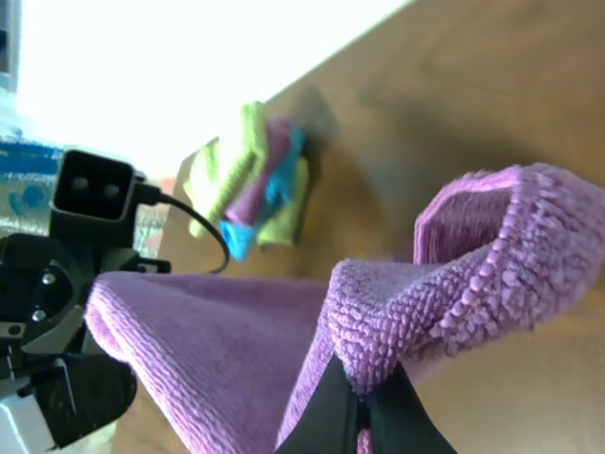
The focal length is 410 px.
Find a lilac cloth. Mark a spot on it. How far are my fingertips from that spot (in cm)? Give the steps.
Where the fingertips would meet: at (356, 375), depth ≈ 9.5 cm
Lilac cloth: at (243, 209), depth ≈ 48.7 cm
Forward = object depth - fingertip depth = 48.7 - 9.5 = 39.2 cm
Right of the fingertips ≈ -13.4 cm
Down from the fingertips ≈ -5.3 cm
Total distance = sqrt(forward^2 + right^2 + down^2) = sqrt(39.2^2 + (-13.4)^2 + (-5.3)^2) = 41.8 cm
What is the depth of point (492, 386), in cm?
26.9
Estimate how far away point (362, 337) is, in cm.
8.1
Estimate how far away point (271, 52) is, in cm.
61.3
